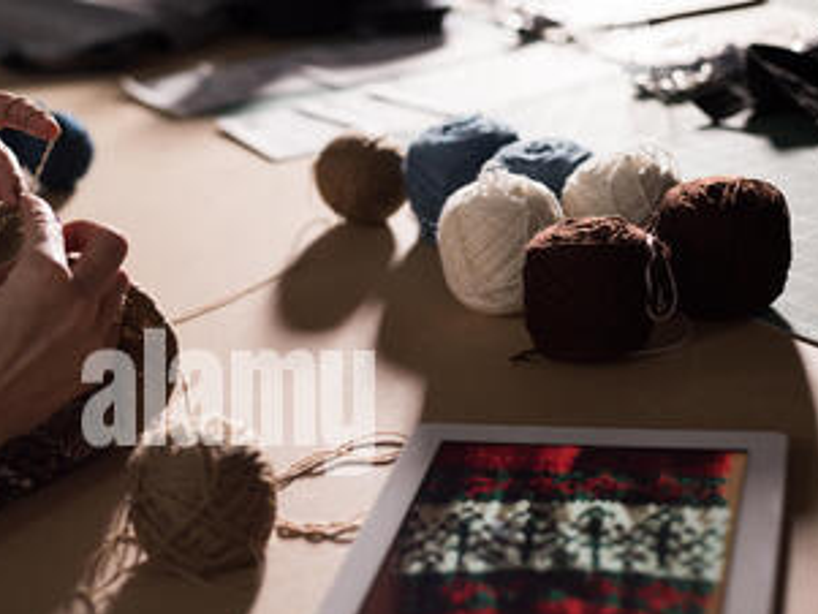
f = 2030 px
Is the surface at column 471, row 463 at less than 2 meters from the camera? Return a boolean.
true
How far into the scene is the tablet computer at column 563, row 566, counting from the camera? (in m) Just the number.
1.045
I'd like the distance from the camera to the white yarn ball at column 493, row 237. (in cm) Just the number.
129.3
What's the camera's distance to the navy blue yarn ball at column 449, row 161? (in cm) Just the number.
141.3
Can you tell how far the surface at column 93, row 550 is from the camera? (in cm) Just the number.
113.3
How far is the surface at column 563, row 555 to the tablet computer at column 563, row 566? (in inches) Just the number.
0.4
